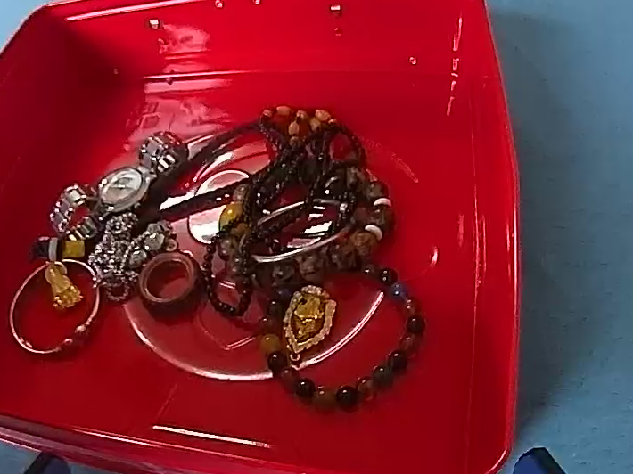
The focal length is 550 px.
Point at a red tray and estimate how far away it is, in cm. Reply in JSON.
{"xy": [392, 47], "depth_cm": 26.6}
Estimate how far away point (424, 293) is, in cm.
21.6
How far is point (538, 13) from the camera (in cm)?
30.6
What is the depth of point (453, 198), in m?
0.237
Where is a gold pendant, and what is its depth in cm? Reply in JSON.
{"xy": [314, 308], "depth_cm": 20.9}
